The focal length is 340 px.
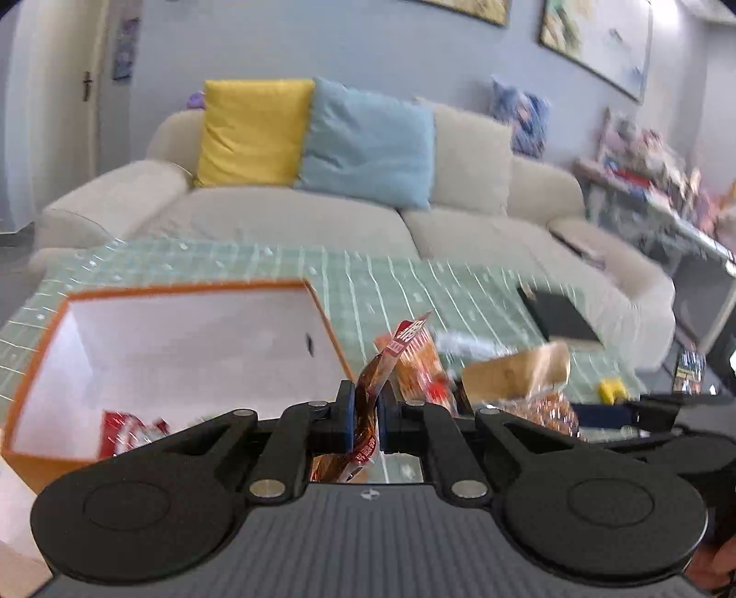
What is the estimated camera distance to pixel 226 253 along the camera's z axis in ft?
2.160

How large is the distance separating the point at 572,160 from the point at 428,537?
1.947m

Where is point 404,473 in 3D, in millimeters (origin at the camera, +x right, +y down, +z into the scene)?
(35, 168, 322)

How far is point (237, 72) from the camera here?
1121mm

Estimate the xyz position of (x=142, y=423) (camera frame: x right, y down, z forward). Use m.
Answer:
(-0.246, 0.125, 0.299)

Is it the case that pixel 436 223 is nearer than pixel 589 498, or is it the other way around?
pixel 589 498

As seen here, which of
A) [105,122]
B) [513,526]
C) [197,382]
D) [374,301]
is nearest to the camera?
[513,526]

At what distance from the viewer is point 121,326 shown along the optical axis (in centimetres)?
32.3

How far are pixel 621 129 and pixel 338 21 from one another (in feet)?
5.082

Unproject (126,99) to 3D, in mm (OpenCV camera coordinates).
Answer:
(-1858, -1593, 1757)

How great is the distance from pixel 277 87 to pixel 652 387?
189.5 cm

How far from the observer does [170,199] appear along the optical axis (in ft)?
2.973

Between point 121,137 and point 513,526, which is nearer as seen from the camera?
point 513,526

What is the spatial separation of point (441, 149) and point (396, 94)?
15.82 inches

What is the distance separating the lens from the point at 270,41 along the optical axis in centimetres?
107.0

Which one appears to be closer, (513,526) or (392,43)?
(513,526)

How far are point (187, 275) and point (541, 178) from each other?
144.0 cm

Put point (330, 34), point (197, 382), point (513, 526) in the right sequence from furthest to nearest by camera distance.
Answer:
1. point (330, 34)
2. point (197, 382)
3. point (513, 526)

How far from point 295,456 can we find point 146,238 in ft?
2.617

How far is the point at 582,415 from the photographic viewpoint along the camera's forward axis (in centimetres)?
19.7

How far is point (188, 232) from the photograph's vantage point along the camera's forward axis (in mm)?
704

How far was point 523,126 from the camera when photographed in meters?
1.290

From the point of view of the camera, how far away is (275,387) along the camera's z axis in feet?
1.276
